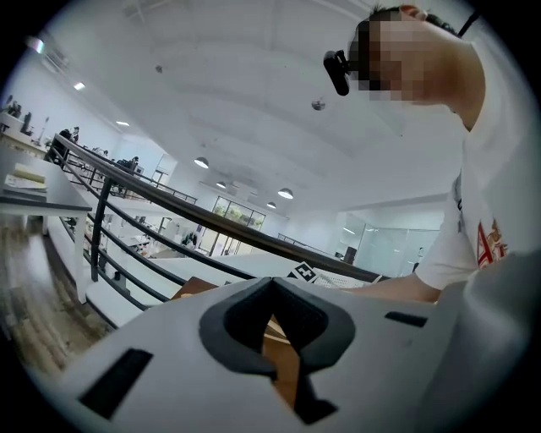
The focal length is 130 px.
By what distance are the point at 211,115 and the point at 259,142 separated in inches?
69.16

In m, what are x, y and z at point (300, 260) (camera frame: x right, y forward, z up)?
(0.160, 0.644, -0.239)

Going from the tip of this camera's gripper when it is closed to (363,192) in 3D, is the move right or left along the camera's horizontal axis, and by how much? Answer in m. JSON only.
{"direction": "right", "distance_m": 2.018}

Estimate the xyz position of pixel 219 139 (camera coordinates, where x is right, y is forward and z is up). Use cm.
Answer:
(-191.1, 420.4, 289.0)

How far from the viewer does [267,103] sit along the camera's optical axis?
2421mm

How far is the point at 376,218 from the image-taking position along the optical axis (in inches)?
133.75

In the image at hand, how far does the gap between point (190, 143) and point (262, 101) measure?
3620 mm

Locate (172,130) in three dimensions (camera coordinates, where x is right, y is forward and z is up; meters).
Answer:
(-3.407, 3.332, 2.987)

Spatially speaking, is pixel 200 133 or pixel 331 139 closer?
pixel 331 139

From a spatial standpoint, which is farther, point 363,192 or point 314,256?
point 363,192

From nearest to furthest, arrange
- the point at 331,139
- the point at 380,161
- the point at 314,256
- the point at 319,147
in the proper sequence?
1. the point at 314,256
2. the point at 380,161
3. the point at 331,139
4. the point at 319,147

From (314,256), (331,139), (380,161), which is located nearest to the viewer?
(314,256)

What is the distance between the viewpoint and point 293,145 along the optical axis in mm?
3535

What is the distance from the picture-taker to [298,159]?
13.461 feet

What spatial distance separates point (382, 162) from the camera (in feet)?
6.552

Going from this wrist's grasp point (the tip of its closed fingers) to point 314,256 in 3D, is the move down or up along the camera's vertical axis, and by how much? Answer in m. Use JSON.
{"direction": "down", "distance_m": 0.170}

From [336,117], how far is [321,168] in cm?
202.2

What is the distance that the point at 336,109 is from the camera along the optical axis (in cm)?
195.2

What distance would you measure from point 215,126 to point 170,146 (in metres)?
1.926

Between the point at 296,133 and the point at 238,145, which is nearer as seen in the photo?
the point at 296,133

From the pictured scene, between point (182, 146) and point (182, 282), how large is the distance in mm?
5644

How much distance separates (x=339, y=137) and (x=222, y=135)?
3.771m

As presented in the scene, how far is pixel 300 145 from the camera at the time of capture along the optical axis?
11.424 feet

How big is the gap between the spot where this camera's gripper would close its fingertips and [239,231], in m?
0.508

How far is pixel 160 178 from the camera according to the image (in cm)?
452.8

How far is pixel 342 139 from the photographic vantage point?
2.631 meters

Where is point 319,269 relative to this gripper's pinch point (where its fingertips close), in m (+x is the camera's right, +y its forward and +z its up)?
(0.269, 0.557, -0.251)
